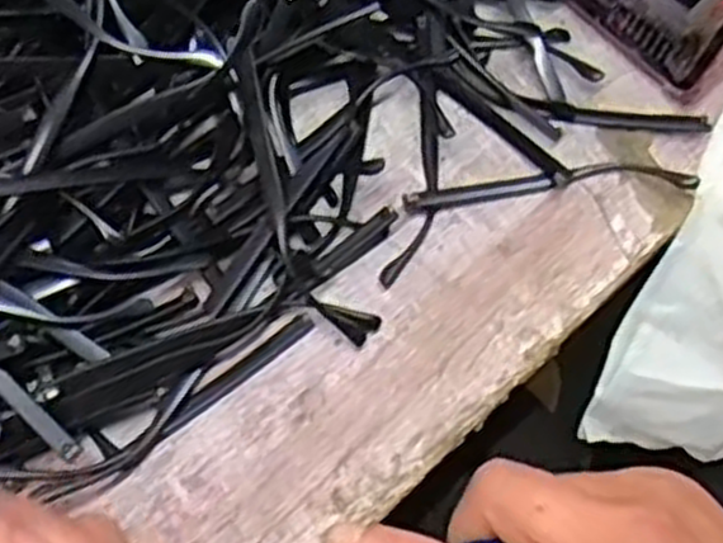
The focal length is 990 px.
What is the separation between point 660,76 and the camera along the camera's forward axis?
480 mm

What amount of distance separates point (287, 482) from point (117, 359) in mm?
86

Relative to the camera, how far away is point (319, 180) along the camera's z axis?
0.447m

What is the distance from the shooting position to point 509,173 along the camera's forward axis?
0.464m

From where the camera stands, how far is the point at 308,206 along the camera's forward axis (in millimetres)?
447

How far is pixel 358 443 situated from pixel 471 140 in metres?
0.155

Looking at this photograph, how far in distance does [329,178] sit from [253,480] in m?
0.135

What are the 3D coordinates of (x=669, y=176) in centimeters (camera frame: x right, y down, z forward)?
(14.6, -4.5, 45.8)

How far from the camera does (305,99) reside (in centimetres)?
48.3

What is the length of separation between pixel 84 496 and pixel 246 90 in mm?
180

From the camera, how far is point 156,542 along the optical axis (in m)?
0.406

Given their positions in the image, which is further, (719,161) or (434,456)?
(719,161)

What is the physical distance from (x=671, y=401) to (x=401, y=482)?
162 millimetres

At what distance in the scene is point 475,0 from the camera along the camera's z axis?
1.633 feet

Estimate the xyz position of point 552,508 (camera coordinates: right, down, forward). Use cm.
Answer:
(5.2, 6.3, 27.1)

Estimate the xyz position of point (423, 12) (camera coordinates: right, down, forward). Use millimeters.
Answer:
(30, -128, 477)

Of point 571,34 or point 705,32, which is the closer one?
point 705,32

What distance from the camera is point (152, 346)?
42.1cm

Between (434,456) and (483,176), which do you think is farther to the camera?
(483,176)

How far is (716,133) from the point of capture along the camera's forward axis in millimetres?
475

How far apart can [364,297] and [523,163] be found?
10.1 cm
